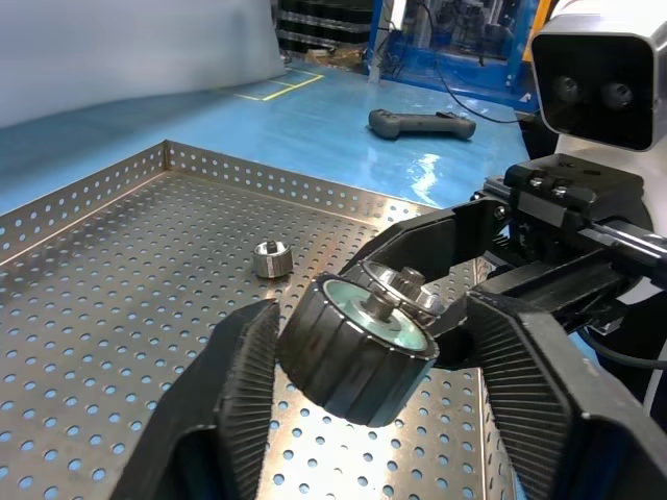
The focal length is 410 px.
Seen from the camera, the point at (616, 233) lies at a depth of 5.4 inches.
The distance between the lens and the point at (243, 482) is 2.8 inches.
Between the point at (578, 376) and the point at (391, 313), the one that lies farther from the camera is the point at (391, 313).
Comparing the point at (522, 247) and the point at (242, 58), the more distant object is the point at (242, 58).
Measured in 3D, the distance from the point at (391, 313) to the point at (243, 482) is 2.1 inches.
